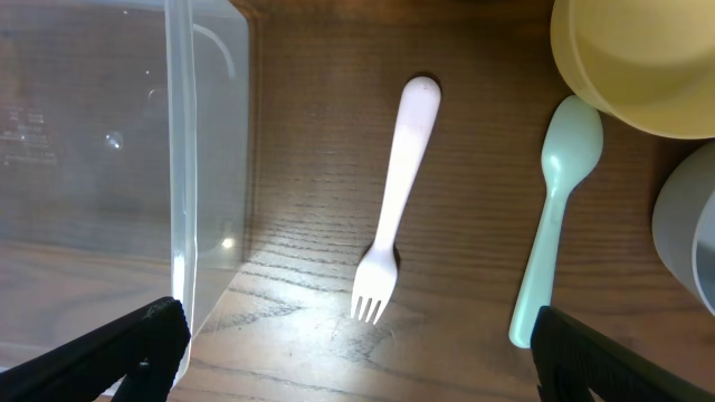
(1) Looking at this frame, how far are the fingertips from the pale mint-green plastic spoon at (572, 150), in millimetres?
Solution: 175 mm.
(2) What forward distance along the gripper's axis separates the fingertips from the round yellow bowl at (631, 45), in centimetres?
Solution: 14.3 cm.
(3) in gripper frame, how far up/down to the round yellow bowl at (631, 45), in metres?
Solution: Up: 0.066 m.
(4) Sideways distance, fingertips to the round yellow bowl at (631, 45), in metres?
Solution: Right: 0.151 m.
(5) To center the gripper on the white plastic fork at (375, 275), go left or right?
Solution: Right.
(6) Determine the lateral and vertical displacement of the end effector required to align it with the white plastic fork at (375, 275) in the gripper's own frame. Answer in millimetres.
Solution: Right: 13 mm, down: 66 mm.
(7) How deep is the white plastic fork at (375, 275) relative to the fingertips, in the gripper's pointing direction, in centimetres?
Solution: 11.4 cm.
